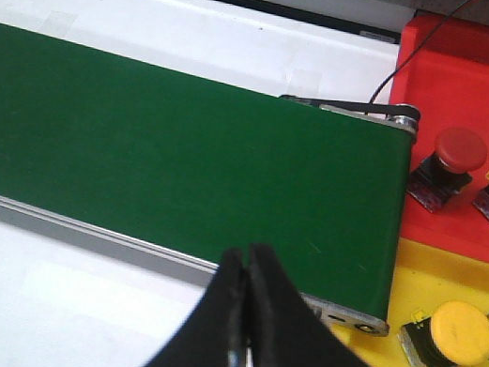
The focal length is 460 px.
> After a left-right mirror of this image, would the part of the red tray at pixel 478,76 sit in the left or right half?
Left.
> Seen from the wrist camera, if the gripper carried a box over to the yellow button at pixel 462,331, which way would the gripper move, right or left?
Right.
> In photo terms, if a rope tied to the yellow tray at pixel 432,276 is pulled leftwards, does the yellow tray at pixel 432,276 move away from the centre or toward the centre?
Toward the centre.
> Would a person facing the camera need to reach to their right to get the yellow button at pixel 462,331?
No.
